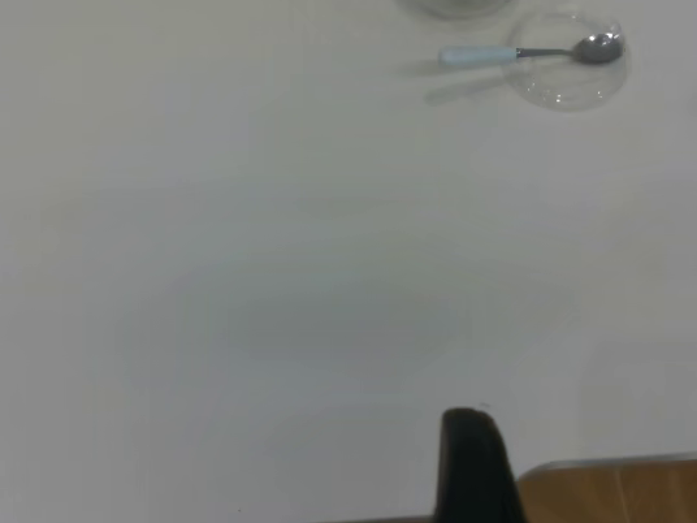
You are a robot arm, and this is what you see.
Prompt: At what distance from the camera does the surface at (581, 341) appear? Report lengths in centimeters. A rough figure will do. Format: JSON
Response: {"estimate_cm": 49}

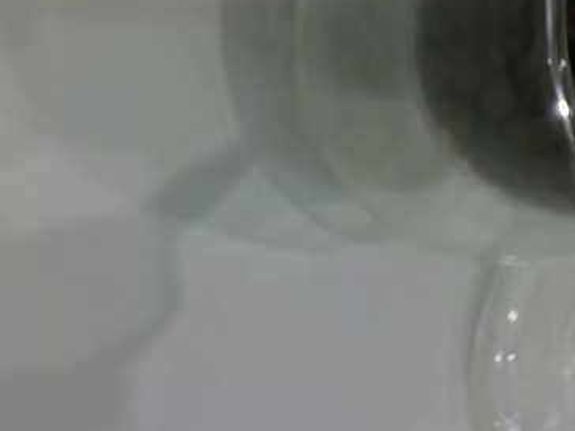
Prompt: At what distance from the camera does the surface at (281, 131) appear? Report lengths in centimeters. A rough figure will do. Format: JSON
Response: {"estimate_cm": 23}

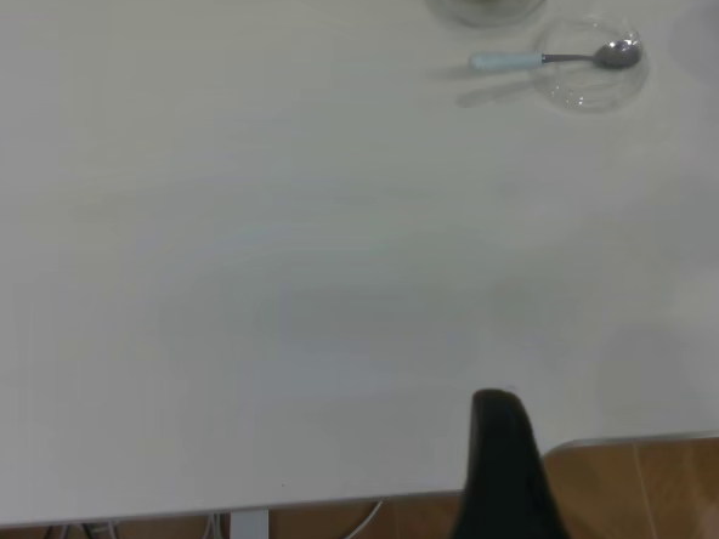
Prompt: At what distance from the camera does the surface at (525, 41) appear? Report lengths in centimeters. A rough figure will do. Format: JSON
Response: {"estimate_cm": 59}

